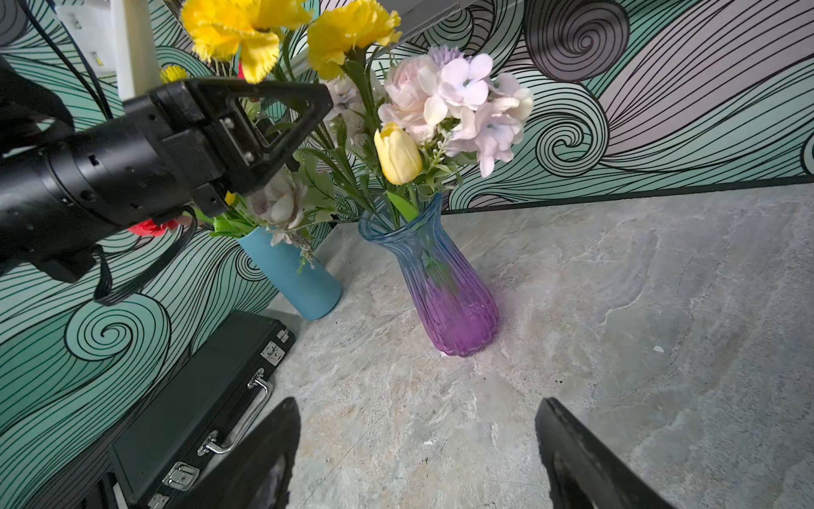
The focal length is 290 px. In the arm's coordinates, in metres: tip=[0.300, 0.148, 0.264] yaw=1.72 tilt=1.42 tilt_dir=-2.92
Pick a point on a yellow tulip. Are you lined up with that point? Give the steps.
Yellow tulip: pixel (398, 154)
Where the gripper would land, going straight down: below the picture
Offset right in the picture ≈ -0.003 m
Offset up in the picture ≈ 0.164 m
Picture right, in the arm's axes = (cos(yaw), sin(yaw)) = (cos(1.72), sin(1.72)) = (-0.149, 0.989)
Picture up, in the arm's axes = (-sin(yaw), cos(yaw)) = (-0.989, -0.149)
Move = offset right × picture right + offset up × picture up = -0.003 × (-0.149, 0.989) + 0.164 × (-0.989, -0.149) = (-0.162, -0.027) m
Target = tip + move = (0.300, 0.148) + (-0.162, -0.027) = (0.138, 0.121) m
Length of the move = √((-0.162)² + (-0.027)²) = 0.164 m
Lined up (within 0.02 m)? 0.164 ≥ 0.02, so no
